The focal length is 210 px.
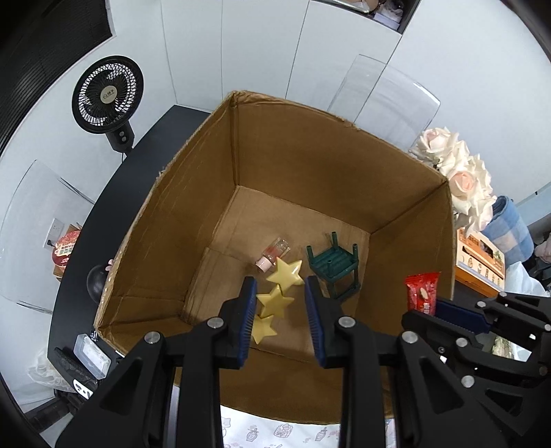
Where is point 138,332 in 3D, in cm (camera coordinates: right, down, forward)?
(-13.2, 9.7, 14.7)

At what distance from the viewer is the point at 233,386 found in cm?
13.2

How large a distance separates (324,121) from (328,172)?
8.4 centimetres

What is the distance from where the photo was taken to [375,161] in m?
0.224

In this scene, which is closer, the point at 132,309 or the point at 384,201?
the point at 132,309

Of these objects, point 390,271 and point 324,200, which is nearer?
point 390,271

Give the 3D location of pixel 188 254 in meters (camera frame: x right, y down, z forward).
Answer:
(-0.126, 0.036, 0.272)

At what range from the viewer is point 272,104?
0.201 m

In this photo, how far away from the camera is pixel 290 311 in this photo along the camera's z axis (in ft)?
1.033

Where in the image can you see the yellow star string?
(276,296)

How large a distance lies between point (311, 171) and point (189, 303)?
27.0 cm

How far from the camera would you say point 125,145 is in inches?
20.69

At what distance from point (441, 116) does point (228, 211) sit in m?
1.129

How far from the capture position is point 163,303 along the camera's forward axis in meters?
0.227

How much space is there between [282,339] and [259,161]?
27.3cm

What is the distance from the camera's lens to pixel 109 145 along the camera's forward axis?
0.861m

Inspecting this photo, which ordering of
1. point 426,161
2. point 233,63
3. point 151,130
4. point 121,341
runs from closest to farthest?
point 121,341
point 426,161
point 151,130
point 233,63

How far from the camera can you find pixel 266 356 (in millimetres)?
262

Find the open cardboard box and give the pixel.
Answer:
[303,193]
